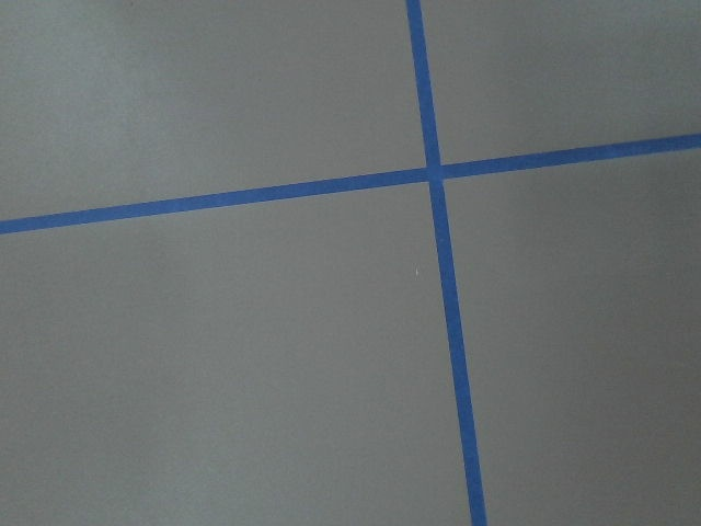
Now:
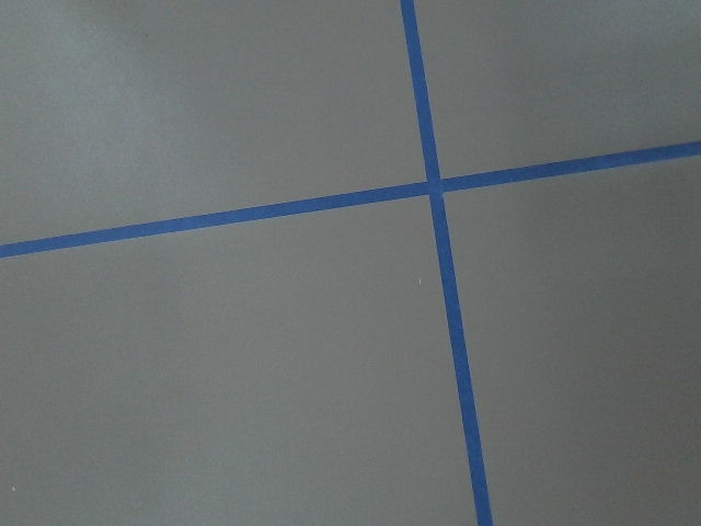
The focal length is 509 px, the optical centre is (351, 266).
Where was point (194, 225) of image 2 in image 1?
[181, 207]
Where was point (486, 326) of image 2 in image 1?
[485, 319]
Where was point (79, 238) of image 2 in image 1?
[58, 219]
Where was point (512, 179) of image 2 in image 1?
[515, 166]
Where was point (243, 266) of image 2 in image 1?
[232, 253]
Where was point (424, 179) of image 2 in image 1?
[423, 164]
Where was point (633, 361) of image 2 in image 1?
[635, 358]
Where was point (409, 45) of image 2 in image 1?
[411, 21]
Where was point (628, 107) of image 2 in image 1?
[639, 94]
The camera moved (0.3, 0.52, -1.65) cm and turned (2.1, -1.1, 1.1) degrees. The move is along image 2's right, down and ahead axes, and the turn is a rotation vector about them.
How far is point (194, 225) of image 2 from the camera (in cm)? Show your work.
Match in image 1: (181, 207)
Lens distortion: small
Without the rotation = (181, 207) rotated by (-2.1, 1.1, -1.1) degrees = (191, 229)
Shift in y = 229 - 225 = 4 px, too small to triangulate
Depth by eye ≈ 38.9 cm
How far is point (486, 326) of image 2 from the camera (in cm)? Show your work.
Match in image 1: (485, 319)
Lens distortion: small
Without the rotation = (485, 319) rotated by (-2.1, 1.1, -1.1) degrees = (497, 336)
Shift in x = 497 - 486 = 11 px
Pixels from centre = 497 - 351 = 146 px
Depth = (focal length × move right - pixels from centre × move ahead) / shift = (509 × 0.3 - 146 × (-1.65)) / 11 = (152.7 - (-240.9)) / 11 = 393.6 / 11 = 35.8 cm
